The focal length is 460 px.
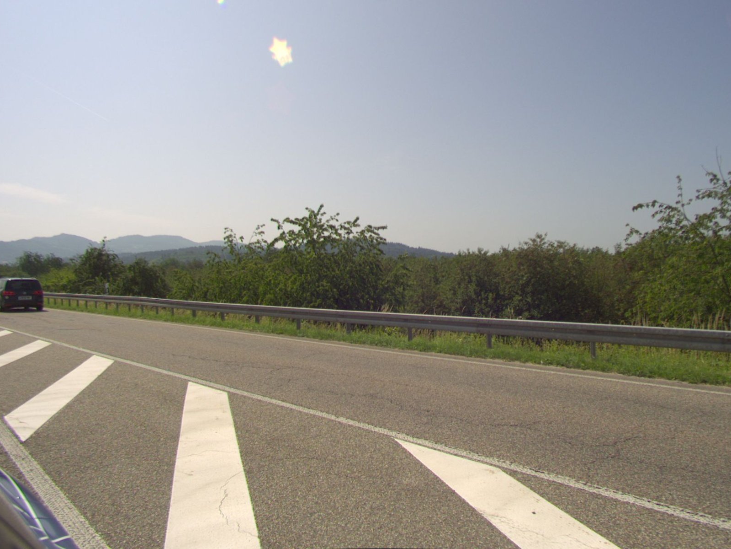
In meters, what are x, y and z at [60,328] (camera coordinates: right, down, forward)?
(-9.94, 1.72, 15.33)

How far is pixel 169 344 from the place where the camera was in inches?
442

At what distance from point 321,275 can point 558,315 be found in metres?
15.2

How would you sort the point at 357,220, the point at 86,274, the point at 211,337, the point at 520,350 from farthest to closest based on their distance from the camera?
the point at 86,274 > the point at 357,220 > the point at 211,337 > the point at 520,350

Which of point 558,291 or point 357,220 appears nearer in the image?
point 357,220

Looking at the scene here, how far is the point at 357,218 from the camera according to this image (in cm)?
2154

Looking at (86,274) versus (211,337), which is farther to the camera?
(86,274)

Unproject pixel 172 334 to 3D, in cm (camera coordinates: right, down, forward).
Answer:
(-559, 168, 1348)

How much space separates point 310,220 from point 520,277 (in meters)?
13.6

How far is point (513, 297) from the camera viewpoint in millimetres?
27579

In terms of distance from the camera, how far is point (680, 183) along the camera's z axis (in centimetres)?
1349

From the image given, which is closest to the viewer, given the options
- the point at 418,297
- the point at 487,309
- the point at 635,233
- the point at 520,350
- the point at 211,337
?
the point at 520,350

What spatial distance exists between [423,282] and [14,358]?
25187 millimetres

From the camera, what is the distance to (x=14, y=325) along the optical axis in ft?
55.0

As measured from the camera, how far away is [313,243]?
2215 cm

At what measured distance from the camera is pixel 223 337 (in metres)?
12.3

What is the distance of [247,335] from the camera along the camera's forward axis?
12914 millimetres

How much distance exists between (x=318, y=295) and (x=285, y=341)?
1149cm

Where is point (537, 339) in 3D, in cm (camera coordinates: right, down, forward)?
(314, 115, 819)

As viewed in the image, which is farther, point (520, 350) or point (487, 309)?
point (487, 309)

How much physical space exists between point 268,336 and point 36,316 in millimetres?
14733

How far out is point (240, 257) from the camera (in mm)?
28812

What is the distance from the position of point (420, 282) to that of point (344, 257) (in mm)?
10909
